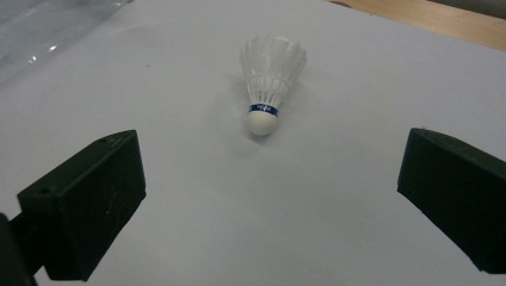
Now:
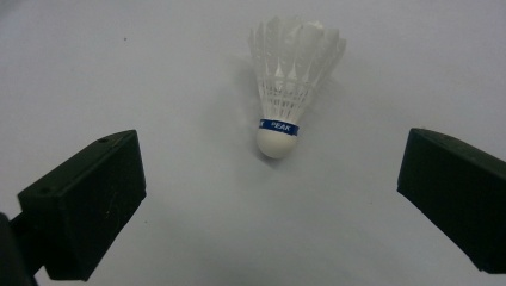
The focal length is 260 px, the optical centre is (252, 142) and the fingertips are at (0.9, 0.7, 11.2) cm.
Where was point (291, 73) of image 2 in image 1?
[269, 70]
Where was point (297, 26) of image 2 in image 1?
[271, 39]
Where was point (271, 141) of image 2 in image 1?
[257, 119]
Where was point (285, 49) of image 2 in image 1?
[264, 55]
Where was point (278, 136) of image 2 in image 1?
[263, 115]
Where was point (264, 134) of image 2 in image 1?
[252, 115]
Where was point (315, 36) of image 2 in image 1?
[283, 45]
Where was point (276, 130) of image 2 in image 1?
[261, 110]
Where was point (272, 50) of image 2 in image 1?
[255, 57]
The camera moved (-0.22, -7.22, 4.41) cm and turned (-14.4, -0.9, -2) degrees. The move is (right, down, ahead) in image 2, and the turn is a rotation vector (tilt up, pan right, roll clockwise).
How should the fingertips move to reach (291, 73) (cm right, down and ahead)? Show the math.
Same point in image 1: (269, 70)
Lens distortion: small
Corrected for the turn = (269, 70) rotated by (14.4, 0.9, 2) degrees = (279, -7)
Shift in y = -7 - 73 = -80 px
Pixels from centre = -7 - 142 = -149 px
Depth = (focal length · move down - pixels from centre · move ahead) / shift = (260 · (-7.22) - (-149) · 4.41) / (-80) = (-1877.2 - (-657.09)) / (-80) = -1220.11 / (-80) = 15.3 cm
Right of the camera = (x - centre x) · depth / focal length = (291 - 252) · 15.3 / 260 = 2.3 cm
Down from the camera = (y - centre y) · depth / focal length = (73 - 142) · 15.3 / 260 = -4.1 cm
From the fingertips = (right, down, depth) - fingertips = (2.3, -4.1, 15.3) - (0.9, 0.7, 11.2) = (1.4, -4.8, 4.1) cm
Is that point where the fingertips would close? no
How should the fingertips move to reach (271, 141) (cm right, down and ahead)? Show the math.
Same point in image 1: (257, 119)
Lens distortion: small
Corrected for the turn = (257, 119) rotated by (14.4, 0.9, 2) degrees = (264, 50)
Shift in y = 50 - 141 = -91 px
Pixels from centre = 50 - 142 = -92 px
Depth = (focal length · move down - pixels from centre · move ahead) / shift = (260 · (-7.22) - (-92) · 4.41) / (-91) = (-1877.2 - (-405.72)) / (-91) = -1471.48 / (-91) = 16.2 cm
Right of the camera = (x - centre x) · depth / focal length = (271 - 252) · 16.2 / 260 = 1.2 cm
Down from the camera = (y - centre y) · depth / focal length = (141 - 142) · 16.2 / 260 = -0.1 cm
From the fingertips = (right, down, depth) - fingertips = (1.2, -0.1, 16.2) - (0.9, 0.7, 11.2) = (0.3, -0.8, 5.0) cm
Is that point where the fingertips would close? no
